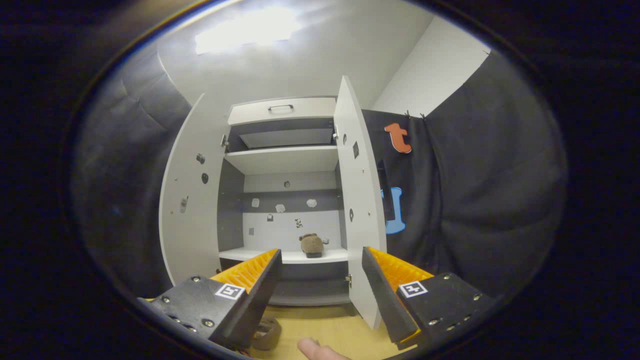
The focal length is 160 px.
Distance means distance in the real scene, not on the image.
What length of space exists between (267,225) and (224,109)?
66.0cm

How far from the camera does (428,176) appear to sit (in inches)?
36.37

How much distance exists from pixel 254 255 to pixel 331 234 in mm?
392

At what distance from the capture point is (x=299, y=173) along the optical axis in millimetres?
867

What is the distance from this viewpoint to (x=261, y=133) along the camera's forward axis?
0.742 m

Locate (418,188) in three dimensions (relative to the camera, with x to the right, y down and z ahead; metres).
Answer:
(0.647, 0.037, 0.920)

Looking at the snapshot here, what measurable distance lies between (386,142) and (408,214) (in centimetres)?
56.3

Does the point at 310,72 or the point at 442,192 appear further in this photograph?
the point at 310,72

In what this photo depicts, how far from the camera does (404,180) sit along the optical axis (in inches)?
36.84

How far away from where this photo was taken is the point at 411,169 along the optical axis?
3.139ft

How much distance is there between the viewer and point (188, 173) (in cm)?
34.3

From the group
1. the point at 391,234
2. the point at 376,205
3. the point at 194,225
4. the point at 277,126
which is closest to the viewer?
the point at 376,205

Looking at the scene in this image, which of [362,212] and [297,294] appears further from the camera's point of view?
[297,294]

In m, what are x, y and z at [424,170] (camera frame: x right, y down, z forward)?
(0.716, -0.107, 0.942)

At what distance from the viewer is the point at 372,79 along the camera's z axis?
5.486ft

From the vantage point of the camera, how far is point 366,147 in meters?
0.312

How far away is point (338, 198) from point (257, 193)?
1.407ft
